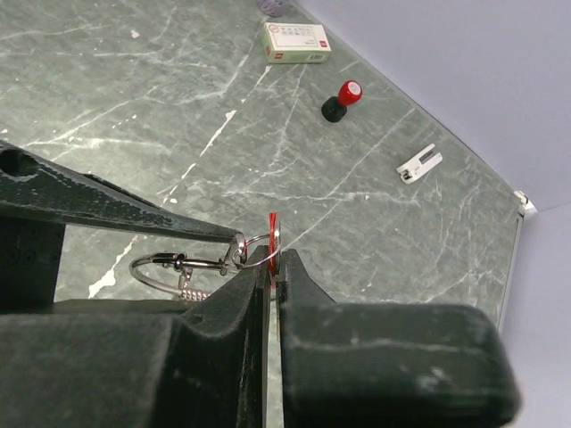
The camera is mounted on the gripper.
- After flipping this image so left swaps with right, is the white clip on the right or left?
- Left.
- Would you be wrong to say the white clip is in neither the centre nor the left of the picture?
- No.
